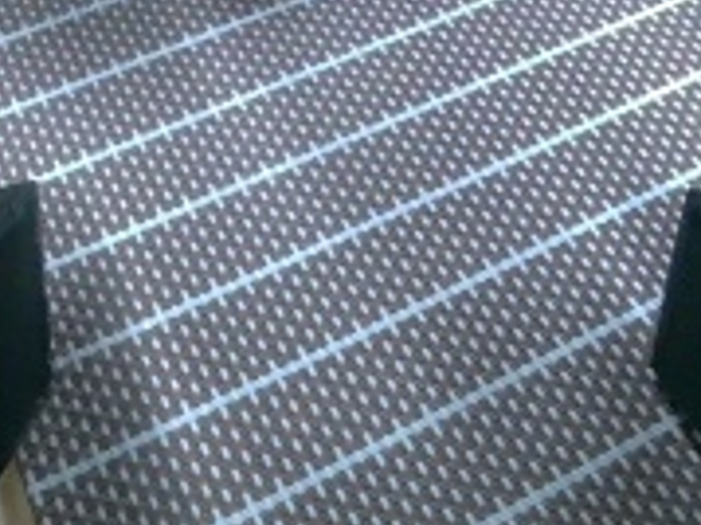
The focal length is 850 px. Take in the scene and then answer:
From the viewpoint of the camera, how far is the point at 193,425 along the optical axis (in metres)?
0.099

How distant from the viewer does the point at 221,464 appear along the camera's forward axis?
0.098m

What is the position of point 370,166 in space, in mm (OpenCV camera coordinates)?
(2, -13, 116)

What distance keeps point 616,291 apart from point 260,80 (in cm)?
5.6

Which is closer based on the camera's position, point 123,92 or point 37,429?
point 37,429

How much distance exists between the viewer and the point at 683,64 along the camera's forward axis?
12.8 cm

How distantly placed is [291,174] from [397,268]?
0.019m

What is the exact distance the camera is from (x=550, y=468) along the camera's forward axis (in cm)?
10.1

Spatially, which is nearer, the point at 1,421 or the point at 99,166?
the point at 1,421

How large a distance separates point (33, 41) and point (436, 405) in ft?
0.254

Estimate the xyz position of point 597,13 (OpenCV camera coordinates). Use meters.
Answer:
(0.037, -0.038, 0.131)

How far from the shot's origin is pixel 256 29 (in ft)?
0.408

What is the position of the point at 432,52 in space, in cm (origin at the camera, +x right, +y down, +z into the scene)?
(1.2, -3.1, 12.5)

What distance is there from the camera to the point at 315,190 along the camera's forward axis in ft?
0.374

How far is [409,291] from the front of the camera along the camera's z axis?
0.356 ft

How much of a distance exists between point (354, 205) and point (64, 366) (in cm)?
4.2

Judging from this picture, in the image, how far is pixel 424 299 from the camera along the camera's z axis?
0.109 meters

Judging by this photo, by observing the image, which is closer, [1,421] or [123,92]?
[1,421]

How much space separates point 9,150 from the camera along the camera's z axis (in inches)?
4.43

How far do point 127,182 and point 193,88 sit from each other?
1.8 centimetres

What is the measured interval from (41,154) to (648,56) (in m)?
0.089
